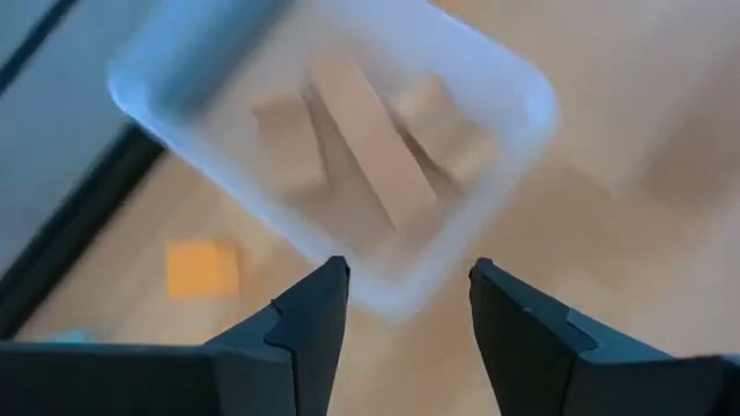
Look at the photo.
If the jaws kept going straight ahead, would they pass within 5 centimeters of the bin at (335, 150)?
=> yes
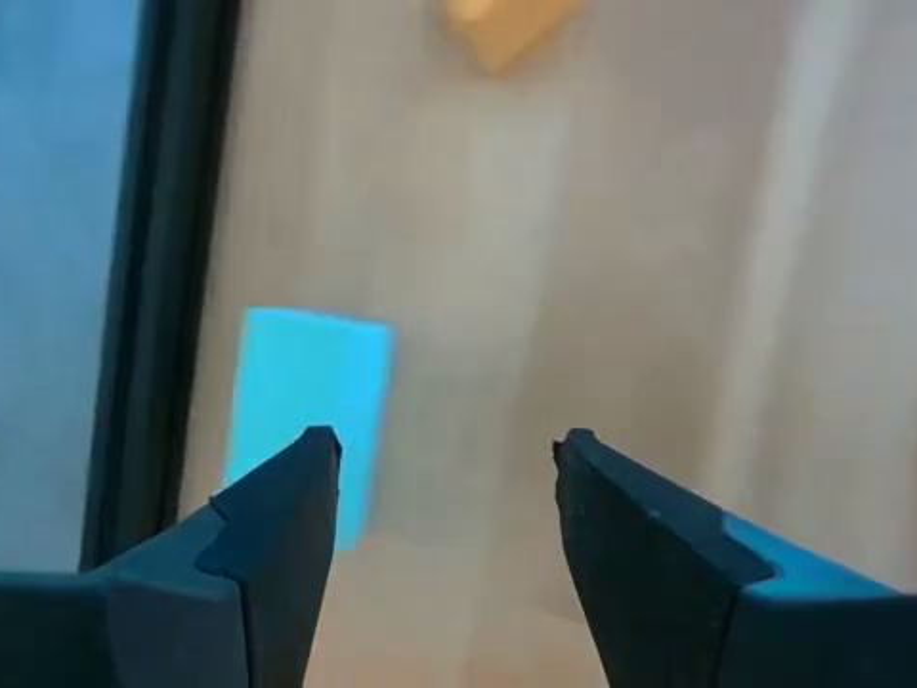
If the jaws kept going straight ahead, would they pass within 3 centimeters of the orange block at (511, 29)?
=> no
